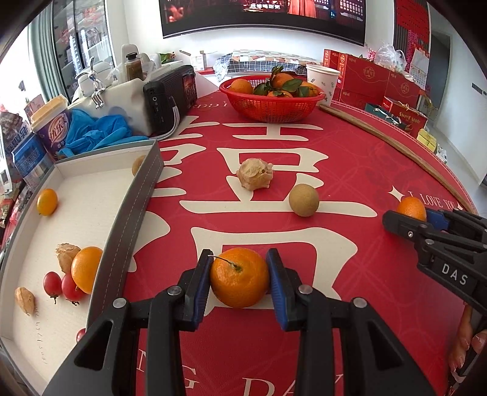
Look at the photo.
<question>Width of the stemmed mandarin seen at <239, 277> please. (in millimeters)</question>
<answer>Somewhere near 32 mm.</answer>
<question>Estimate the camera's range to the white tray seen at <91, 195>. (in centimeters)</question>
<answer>The white tray seen at <91, 195> sits about 17.5 cm away.</answer>
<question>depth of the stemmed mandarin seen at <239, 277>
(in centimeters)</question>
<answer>9.1 cm, roughly.</answer>
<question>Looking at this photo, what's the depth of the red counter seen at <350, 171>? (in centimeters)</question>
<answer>Maybe 18.6 cm.</answer>
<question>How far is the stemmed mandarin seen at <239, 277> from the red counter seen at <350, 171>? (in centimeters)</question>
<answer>Roughly 17.8 cm in a straight line.</answer>
